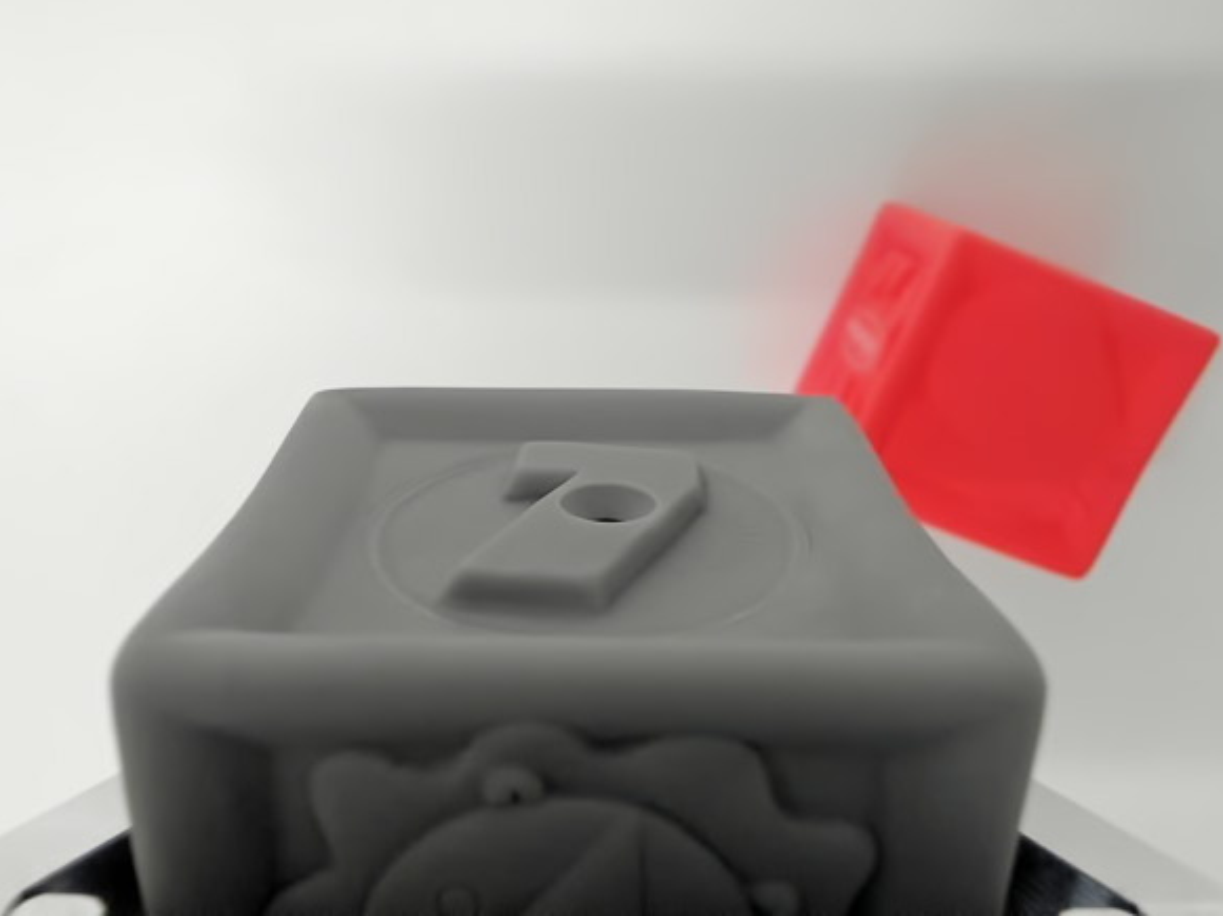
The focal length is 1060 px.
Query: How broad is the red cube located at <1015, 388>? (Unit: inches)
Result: 2.8 inches.
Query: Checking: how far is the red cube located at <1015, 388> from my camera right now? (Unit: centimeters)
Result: 20.1 centimeters.
